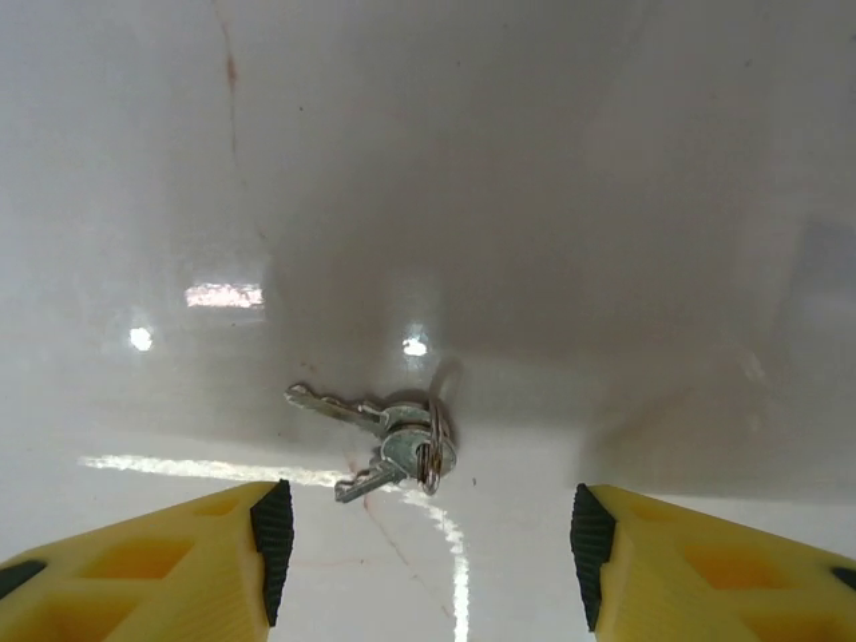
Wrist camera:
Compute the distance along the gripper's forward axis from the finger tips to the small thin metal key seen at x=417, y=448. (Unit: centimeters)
0.8 centimeters
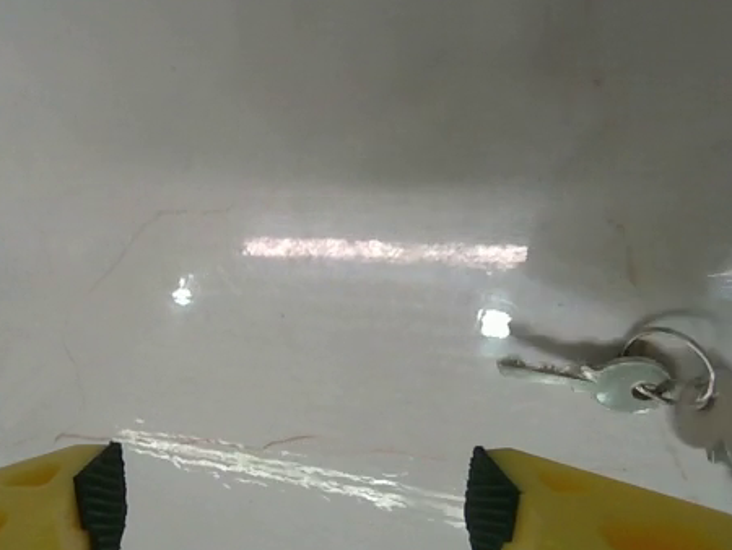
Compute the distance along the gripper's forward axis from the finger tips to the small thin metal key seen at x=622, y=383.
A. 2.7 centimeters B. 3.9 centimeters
A. 2.7 centimeters
